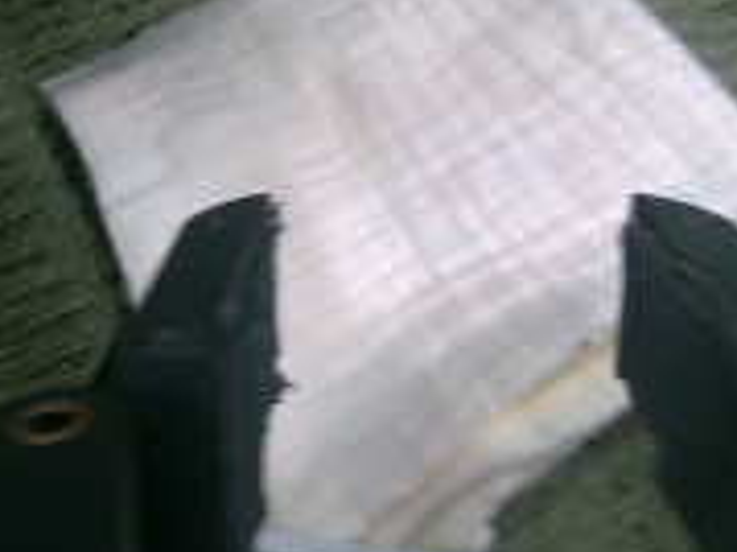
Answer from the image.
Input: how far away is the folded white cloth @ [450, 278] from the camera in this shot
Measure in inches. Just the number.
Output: 7.4
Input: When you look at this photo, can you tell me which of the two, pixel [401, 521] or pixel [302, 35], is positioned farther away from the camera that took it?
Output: pixel [302, 35]
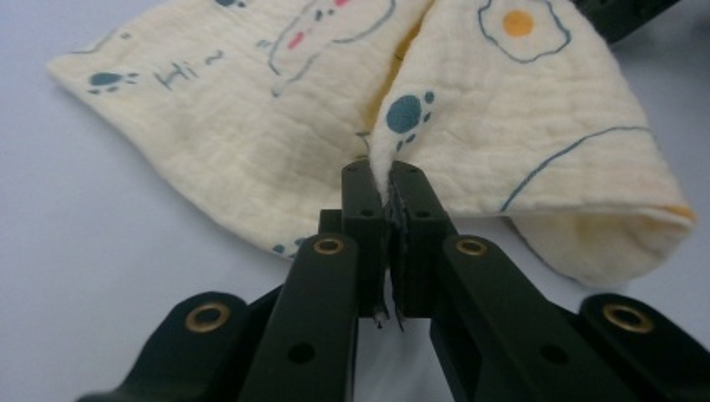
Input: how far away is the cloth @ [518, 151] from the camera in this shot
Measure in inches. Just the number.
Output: 3.7
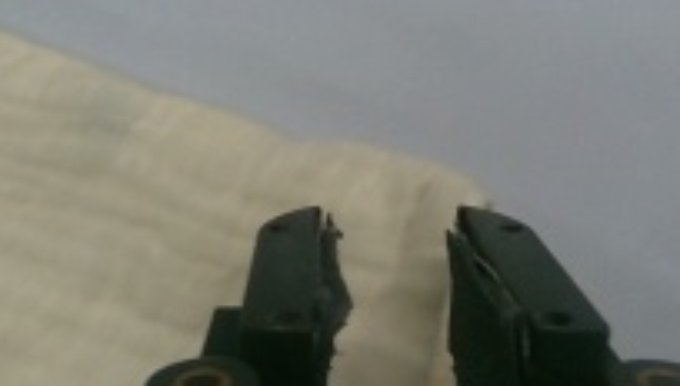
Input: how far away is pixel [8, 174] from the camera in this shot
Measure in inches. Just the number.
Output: 6.0
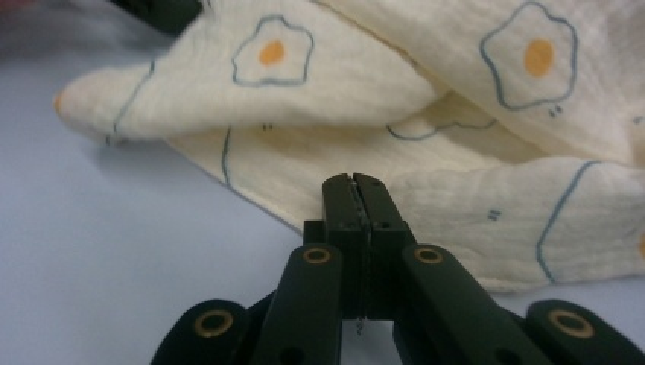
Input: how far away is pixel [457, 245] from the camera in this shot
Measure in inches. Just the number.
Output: 4.1
